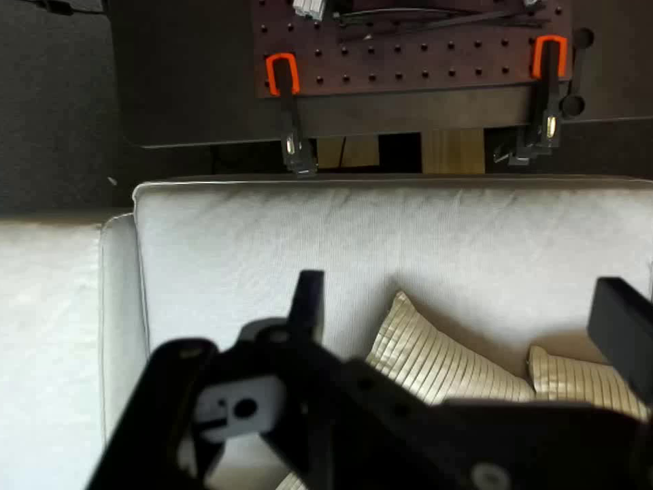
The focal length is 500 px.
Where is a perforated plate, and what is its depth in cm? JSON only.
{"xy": [477, 55], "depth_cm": 77.5}
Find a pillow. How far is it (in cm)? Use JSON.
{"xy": [416, 354], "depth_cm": 76.8}
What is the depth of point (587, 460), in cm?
8.2
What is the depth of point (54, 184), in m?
1.69
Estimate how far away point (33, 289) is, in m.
0.82
